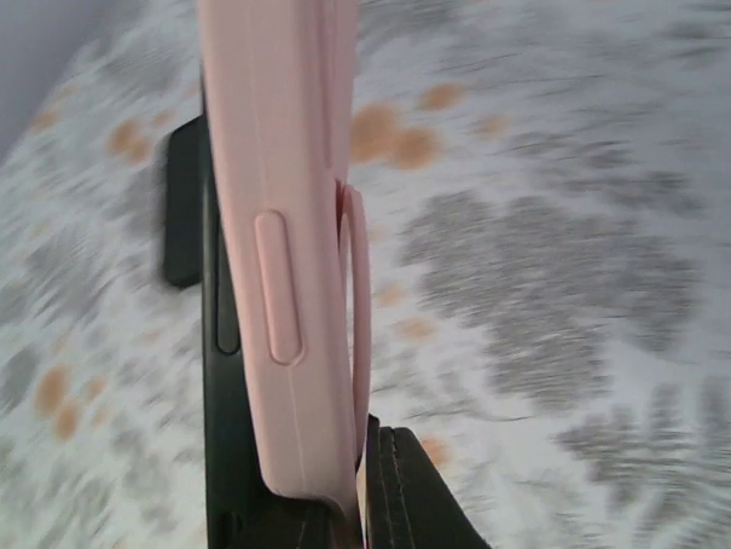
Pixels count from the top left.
The point at (714, 148) lies at roughly twenty-five centimetres from the camera.
Of the two, the point at (306, 335) and the point at (481, 126), the farther is the point at (481, 126).
The picture puts the point at (231, 472) at a depth of seven centimetres.
The distance from the camera to the point at (184, 539) is thirty-two centimetres.
Of the point at (141, 61) and the point at (332, 383), the camera is farther from the point at (141, 61).
A straight line from the point at (714, 148) to the point at (141, 61) would be fifty-three centimetres long.
